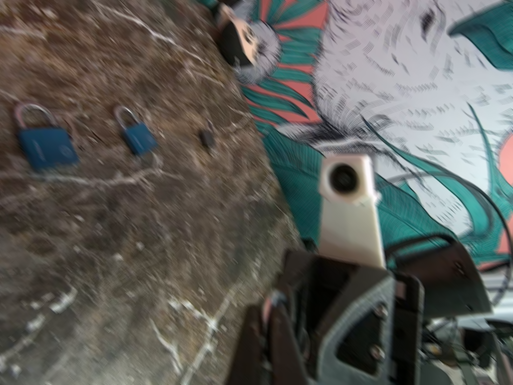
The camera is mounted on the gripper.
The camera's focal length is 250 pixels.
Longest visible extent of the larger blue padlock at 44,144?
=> Approximately 0.065 meters.
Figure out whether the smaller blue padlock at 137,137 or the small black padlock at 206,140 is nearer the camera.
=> The smaller blue padlock.
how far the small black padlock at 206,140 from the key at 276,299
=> Approximately 0.408 meters.
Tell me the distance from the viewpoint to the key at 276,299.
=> Approximately 0.094 meters.
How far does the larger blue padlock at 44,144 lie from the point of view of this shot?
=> Approximately 0.232 meters.
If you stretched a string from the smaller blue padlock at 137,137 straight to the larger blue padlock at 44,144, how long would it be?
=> Approximately 0.103 meters.
